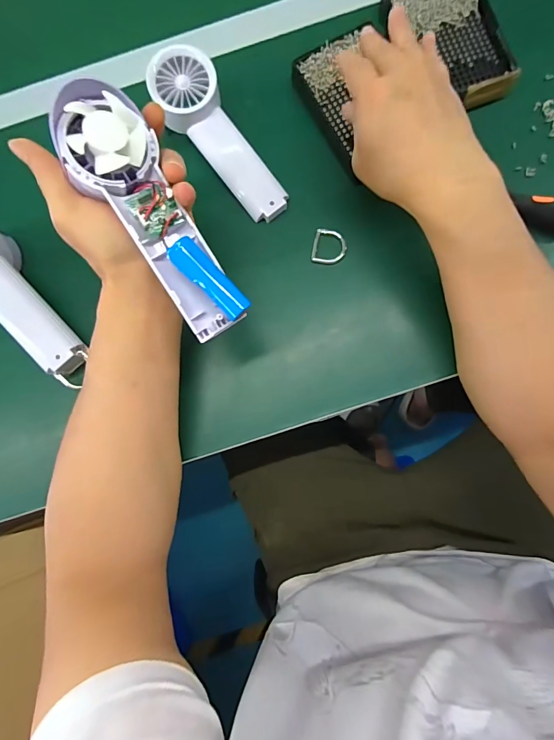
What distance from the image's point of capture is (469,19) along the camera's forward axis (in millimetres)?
371

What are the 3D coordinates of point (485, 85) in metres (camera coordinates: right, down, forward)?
(0.196, -0.266, 0.349)

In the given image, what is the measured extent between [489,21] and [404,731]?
1.927 feet

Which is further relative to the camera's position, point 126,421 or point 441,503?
point 441,503

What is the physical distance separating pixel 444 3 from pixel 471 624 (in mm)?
582

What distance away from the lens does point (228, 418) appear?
343 mm

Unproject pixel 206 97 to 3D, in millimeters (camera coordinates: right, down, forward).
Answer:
(-66, -254, 347)

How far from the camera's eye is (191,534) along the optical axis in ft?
3.614

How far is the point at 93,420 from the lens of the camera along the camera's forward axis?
0.283m

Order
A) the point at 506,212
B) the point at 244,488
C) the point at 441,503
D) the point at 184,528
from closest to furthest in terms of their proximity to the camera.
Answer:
the point at 506,212 < the point at 441,503 < the point at 244,488 < the point at 184,528

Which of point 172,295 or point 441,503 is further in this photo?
point 441,503

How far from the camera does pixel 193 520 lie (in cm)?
111.0

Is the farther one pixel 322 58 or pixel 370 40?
pixel 322 58

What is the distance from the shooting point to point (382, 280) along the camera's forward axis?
1.174ft

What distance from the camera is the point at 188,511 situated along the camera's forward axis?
3.611 feet

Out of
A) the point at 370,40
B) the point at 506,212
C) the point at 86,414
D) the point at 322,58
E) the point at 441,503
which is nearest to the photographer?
the point at 506,212

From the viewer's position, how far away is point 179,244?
0.255 metres

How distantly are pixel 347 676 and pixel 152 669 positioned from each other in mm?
138

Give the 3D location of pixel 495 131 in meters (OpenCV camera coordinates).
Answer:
(0.219, -0.238, 0.374)

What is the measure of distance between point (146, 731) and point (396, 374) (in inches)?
11.75

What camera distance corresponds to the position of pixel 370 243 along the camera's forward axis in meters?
0.362

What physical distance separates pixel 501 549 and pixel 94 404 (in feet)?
1.522

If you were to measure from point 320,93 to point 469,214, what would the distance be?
0.217m
